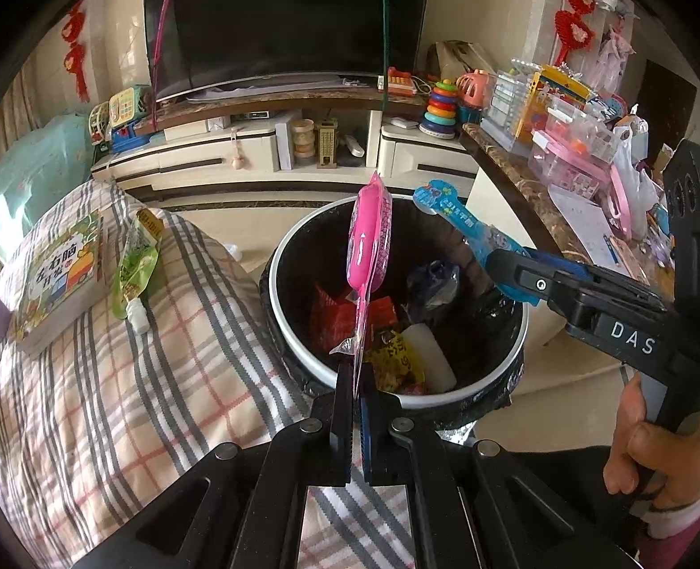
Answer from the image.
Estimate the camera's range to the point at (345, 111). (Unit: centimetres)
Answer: Depth: 106.0 centimetres.
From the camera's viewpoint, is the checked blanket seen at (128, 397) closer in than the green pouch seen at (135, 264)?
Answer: Yes
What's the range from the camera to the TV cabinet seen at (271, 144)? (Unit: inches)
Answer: The TV cabinet seen at (271, 144) sits about 37.4 inches away.
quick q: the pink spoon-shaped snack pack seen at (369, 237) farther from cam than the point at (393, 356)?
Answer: No
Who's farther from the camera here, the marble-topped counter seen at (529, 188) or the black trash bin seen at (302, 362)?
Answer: The marble-topped counter is farther.
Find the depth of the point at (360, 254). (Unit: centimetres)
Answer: Its depth is about 10.9 centimetres.
